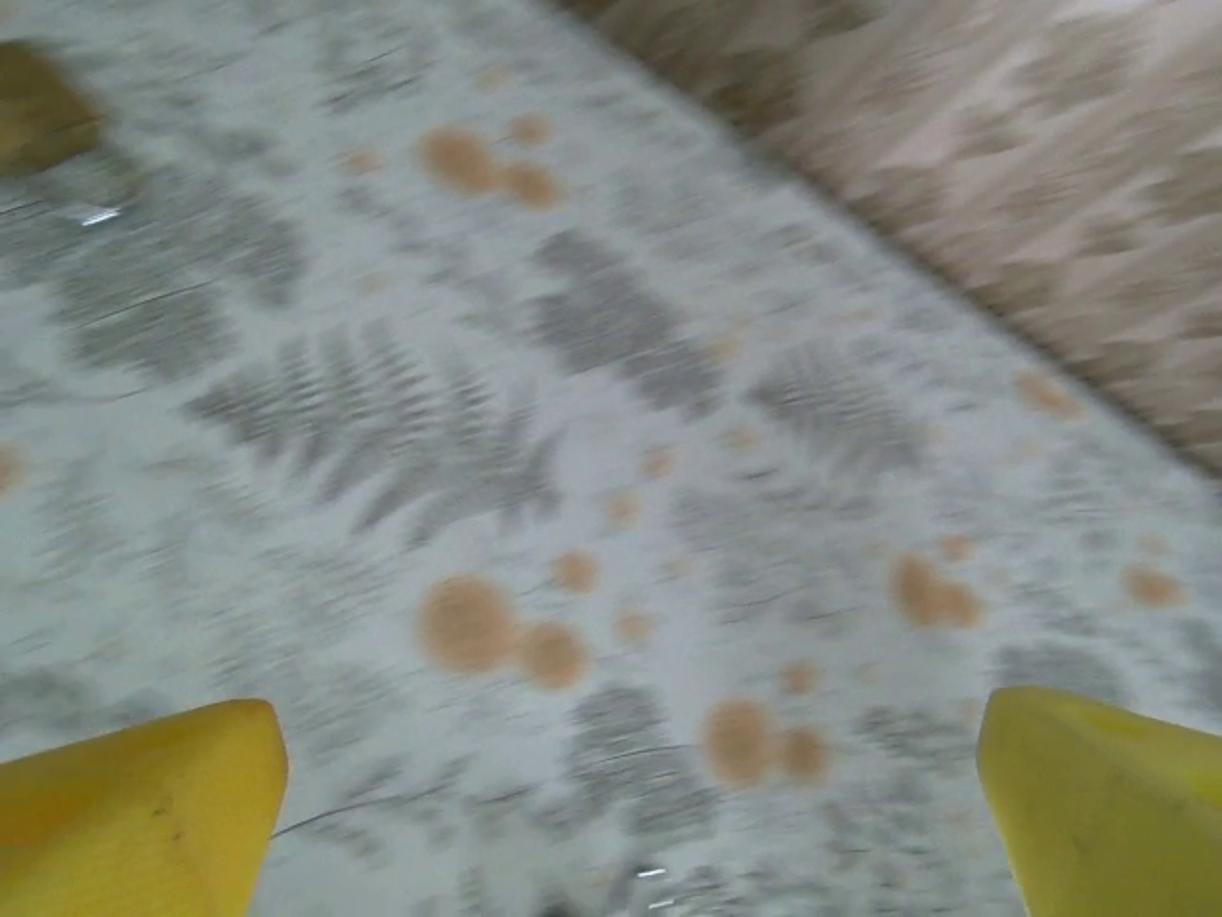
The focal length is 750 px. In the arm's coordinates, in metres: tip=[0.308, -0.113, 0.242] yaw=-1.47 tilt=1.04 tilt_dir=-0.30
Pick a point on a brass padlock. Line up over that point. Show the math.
Brass padlock: pixel (52, 125)
Going straight down, the gripper lands at: (284, 797)
Offset right in the image ≈ -0.129 m
Offset up in the image ≈ 0.225 m
Image right, in the arm's axes = (cos(yaw), sin(yaw)) = (cos(-1.47), sin(-1.47)) = (0.101, -0.995)
Image up, in the arm's axes = (-sin(yaw), cos(yaw)) = (0.995, 0.101)
Move = offset right × image right + offset up × image up = -0.129 × (0.101, -0.995) + 0.225 × (0.995, 0.101) = (0.211, 0.151) m
Goal = tip + move = (0.308, -0.113) + (0.211, 0.151) = (0.519, 0.038) m
Distance to move = √(0.211² + 0.151²) = 0.259 m
Lined up already (within 0.02 m)? 0.259 ≥ 0.02, so no
